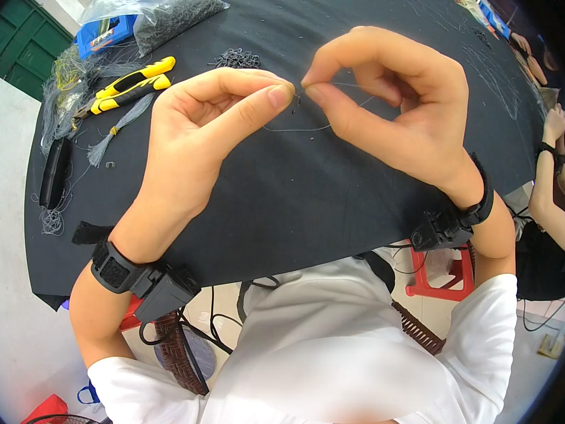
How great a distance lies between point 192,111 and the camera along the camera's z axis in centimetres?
11.3

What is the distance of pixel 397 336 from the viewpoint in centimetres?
18.9

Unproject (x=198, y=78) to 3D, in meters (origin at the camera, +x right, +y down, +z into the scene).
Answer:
(-0.047, -0.078, 0.101)

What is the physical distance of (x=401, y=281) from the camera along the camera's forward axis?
3.023 feet

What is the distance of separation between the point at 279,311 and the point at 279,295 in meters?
0.030

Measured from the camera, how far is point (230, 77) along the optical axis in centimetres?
10.2

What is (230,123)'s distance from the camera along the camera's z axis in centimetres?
9.6

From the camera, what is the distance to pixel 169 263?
17.5 cm

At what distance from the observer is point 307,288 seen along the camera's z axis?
0.300m

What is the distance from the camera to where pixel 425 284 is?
755 millimetres

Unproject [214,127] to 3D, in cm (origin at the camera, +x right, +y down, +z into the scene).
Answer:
(-3.2, -4.1, 9.5)

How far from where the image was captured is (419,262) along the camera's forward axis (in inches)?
31.44

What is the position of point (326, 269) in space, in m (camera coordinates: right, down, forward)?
(0.069, 0.088, 0.319)
